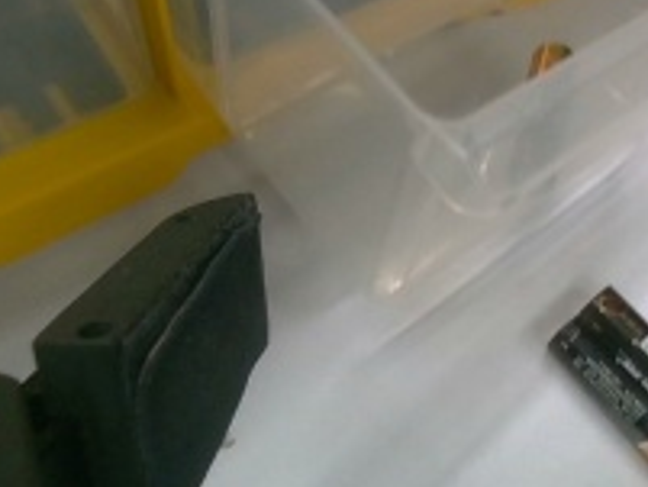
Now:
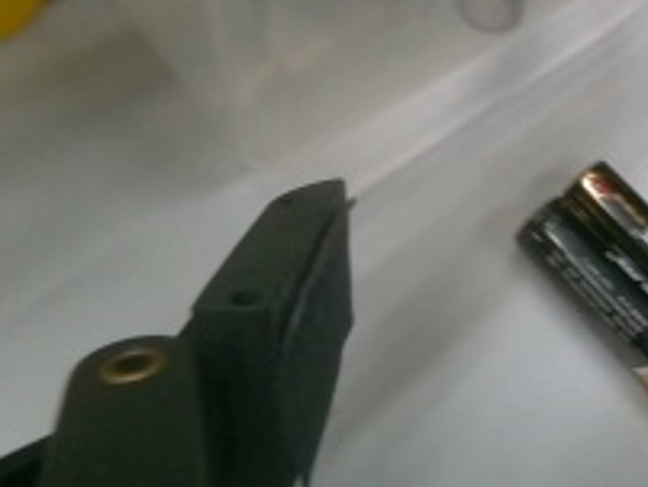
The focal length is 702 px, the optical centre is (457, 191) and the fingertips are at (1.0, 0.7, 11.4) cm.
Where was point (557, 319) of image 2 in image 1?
[580, 407]
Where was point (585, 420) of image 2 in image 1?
[603, 483]
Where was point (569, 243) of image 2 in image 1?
[588, 350]
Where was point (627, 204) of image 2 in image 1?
[629, 320]
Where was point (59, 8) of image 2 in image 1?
[196, 160]
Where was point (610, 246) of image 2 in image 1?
[618, 352]
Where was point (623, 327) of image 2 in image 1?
[629, 413]
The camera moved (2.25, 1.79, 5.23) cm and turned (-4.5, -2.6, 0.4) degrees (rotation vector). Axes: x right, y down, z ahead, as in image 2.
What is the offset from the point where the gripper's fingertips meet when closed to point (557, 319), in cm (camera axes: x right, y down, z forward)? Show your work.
Same point in image 1: (580, 407)
Lens distortion: small
Corrected for the turn = (580, 407) rotated by (4.5, 2.6, -0.4) degrees = (612, 349)
Disparity in x = 612 - 557 = 55 px
Pixels from centre = 612 - 457 = 155 px
Depth = (focal length * move right - pixels from centre * move ahead) / disparity = (702 * 2.25 - 155 * 5.23) / 55 = (1579.5 - 810.65) / 55 = 768.85 / 55 = 14.0 cm
Right of the camera = (x - centre x) * depth / focal length = (557 - 457) * 14.0 / 702 = 2.0 cm
Down from the camera = (y - centre y) * depth / focal length = (319 - 191) * 14.0 / 702 = 2.6 cm
Offset = (right, down, depth) - fingertips = (2.0, 2.6, 14.0) - (1.0, 0.7, 11.4) = (1.0, 1.9, 2.6) cm
Between the fingers? no
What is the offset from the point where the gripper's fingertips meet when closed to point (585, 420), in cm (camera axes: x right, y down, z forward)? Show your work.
Same point in image 1: (603, 483)
Lens distortion: small
Corrected for the turn = (603, 483) rotated by (4.5, 2.6, -0.4) degrees = (634, 422)
Disparity in x = 634 - 585 = 49 px
Pixels from centre = 634 - 457 = 177 px
Depth = (focal length * move right - pixels from centre * move ahead) / disparity = (702 * 2.25 - 177 * 5.23) / 49 = (1579.5 - 925.71) / 49 = 653.79 / 49 = 13.3 cm
Right of the camera = (x - centre x) * depth / focal length = (585 - 457) * 13.3 / 702 = 2.4 cm
Down from the camera = (y - centre y) * depth / focal length = (420 - 191) * 13.3 / 702 = 4.3 cm
Offset = (right, down, depth) - fingertips = (2.4, 4.3, 13.3) - (1.0, 0.7, 11.4) = (1.4, 3.6, 1.9) cm
Between the fingers? no
